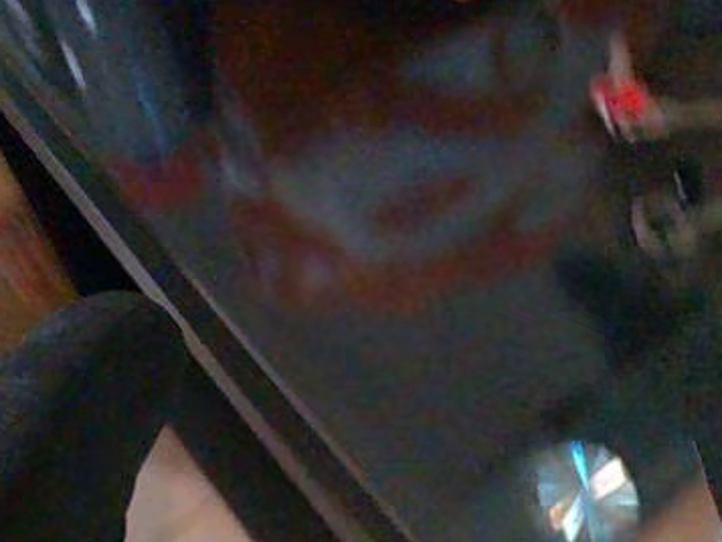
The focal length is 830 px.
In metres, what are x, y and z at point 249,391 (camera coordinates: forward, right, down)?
(0.327, -0.045, 0.049)

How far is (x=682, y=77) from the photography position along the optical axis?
35.1 centimetres

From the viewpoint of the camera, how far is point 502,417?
0.277 m

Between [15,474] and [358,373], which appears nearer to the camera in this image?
[15,474]

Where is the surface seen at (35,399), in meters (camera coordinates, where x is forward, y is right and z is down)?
(0.071, -0.029, 0.011)

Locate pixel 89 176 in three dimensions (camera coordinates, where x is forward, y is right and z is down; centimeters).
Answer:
(37.5, -12.5, -4.3)

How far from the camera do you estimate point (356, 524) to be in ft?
0.977

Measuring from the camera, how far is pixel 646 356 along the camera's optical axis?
0.285m

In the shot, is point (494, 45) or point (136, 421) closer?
point (136, 421)

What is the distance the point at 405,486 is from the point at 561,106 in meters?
0.178

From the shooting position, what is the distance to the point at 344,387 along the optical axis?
28.8cm

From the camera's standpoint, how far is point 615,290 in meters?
0.300

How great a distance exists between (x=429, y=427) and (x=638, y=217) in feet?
0.382

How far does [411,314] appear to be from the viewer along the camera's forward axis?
0.301 meters

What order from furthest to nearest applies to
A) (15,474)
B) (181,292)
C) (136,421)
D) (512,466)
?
(181,292) > (512,466) > (136,421) > (15,474)

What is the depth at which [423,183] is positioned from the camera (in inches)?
13.13

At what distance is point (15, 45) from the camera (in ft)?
1.305

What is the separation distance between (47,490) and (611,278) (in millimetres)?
263

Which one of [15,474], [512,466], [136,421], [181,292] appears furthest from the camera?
[181,292]

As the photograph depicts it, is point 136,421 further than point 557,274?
No

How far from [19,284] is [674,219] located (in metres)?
0.833

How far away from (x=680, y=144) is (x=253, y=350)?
0.189 meters
